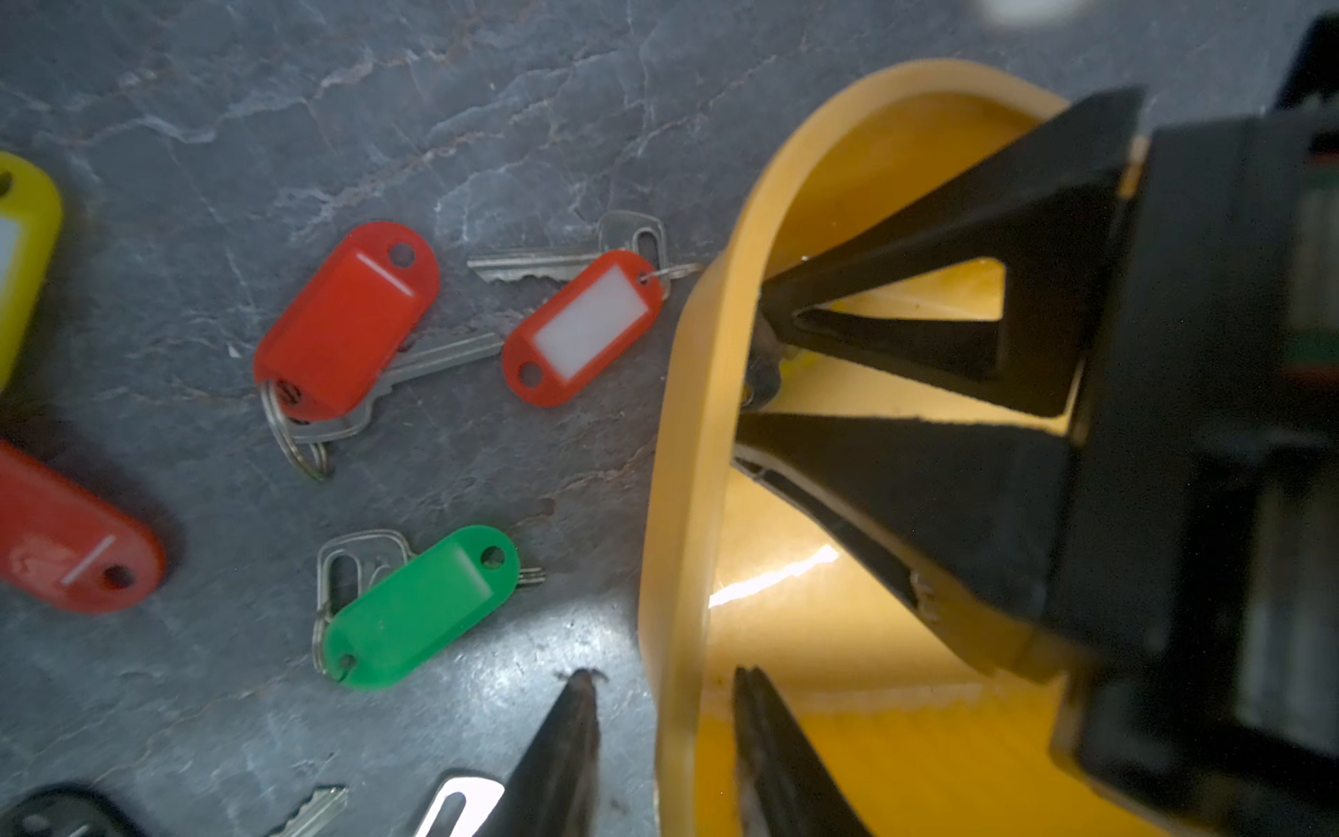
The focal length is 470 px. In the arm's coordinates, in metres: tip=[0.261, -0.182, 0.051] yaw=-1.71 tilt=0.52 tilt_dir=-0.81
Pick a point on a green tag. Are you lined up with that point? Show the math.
Green tag: pixel (453, 585)
Spot straight below the gripper: (665, 687)
Error right in the picture ~ -0.042 m
Error up in the picture ~ 0.011 m
Picture right, in the arm's axes = (cos(yaw), sin(yaw)) = (cos(-1.71), sin(-1.71)) = (-0.139, -0.990)
Picture up, in the arm's axes = (-sin(yaw), cos(yaw)) = (0.990, -0.139)
Move = error right * picture right + error up * picture up = -0.042 * (-0.139, -0.990) + 0.011 * (0.990, -0.139) = (0.017, 0.040) m
Goal = tip + move = (0.261, -0.182) + (0.017, 0.040) = (0.278, -0.142) m
Distance to move = sqrt(0.017**2 + 0.040**2) = 0.043 m
Lined up (within 0.02 m)? 0.043 >= 0.02, so no
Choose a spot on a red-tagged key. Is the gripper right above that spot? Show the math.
Red-tagged key: pixel (328, 350)
Spot straight below the gripper: (665, 687)
Error right in the picture ~ -0.067 m
Error up in the picture ~ 0.065 m
Picture right, in the arm's axes = (cos(yaw), sin(yaw)) = (cos(-1.71), sin(-1.71)) = (-0.139, -0.990)
Picture up, in the arm's axes = (-sin(yaw), cos(yaw)) = (0.990, -0.139)
Move = error right * picture right + error up * picture up = -0.067 * (-0.139, -0.990) + 0.065 * (0.990, -0.139) = (0.074, 0.057) m
Goal = tip + move = (0.261, -0.182) + (0.074, 0.057) = (0.335, -0.125) m
Distance to move = sqrt(0.074**2 + 0.057**2) = 0.093 m
Lined up (within 0.02 m)? 0.093 >= 0.02, so no
